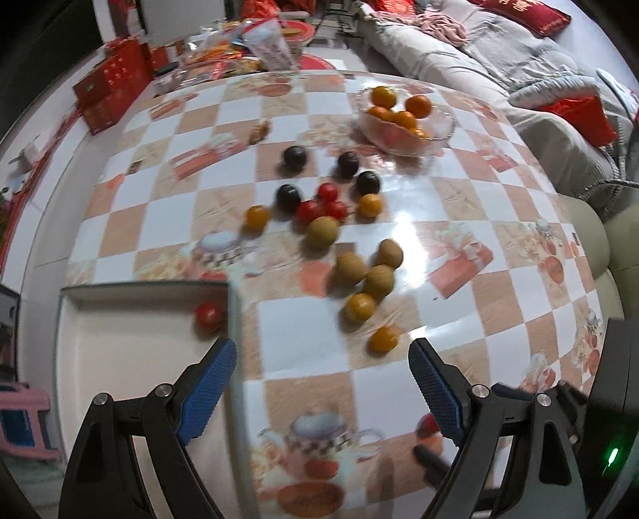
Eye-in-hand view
A straight line from the red cherry tomato located at (309, 209) to the matte tan round fruit located at (351, 269) would be seven centimetres long.
Out of the yellow-orange round fruit located at (382, 96) and the matte tan round fruit located at (351, 269), the one further from the camera is the yellow-orange round fruit.
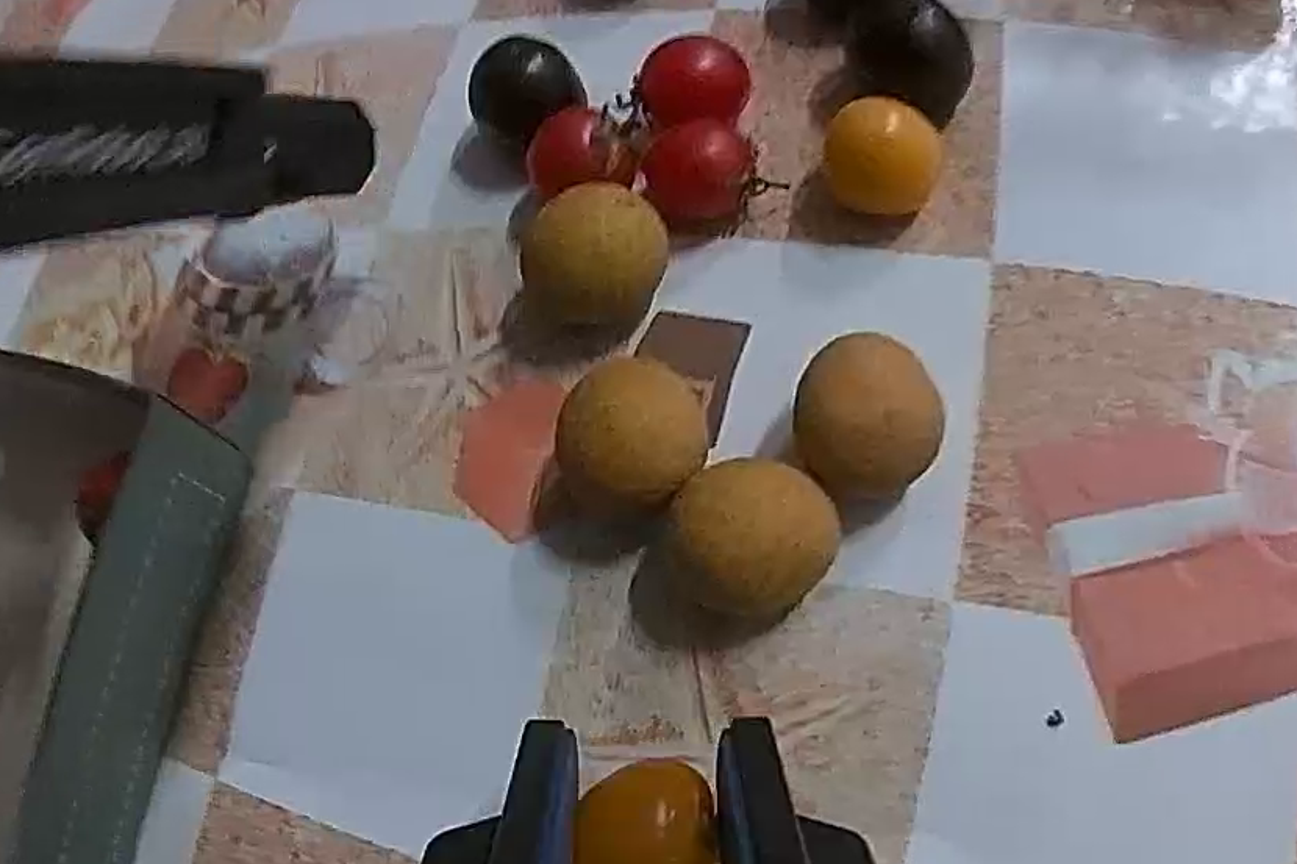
A straight line from the glossy round red cherry tomato located at (694, 174) to the yellow cherry tomato located at (643, 844) would be twelve centimetres long.
Out of the glossy round red cherry tomato located at (694, 174) and the yellow cherry tomato located at (643, 844), the one further from the camera is the glossy round red cherry tomato.
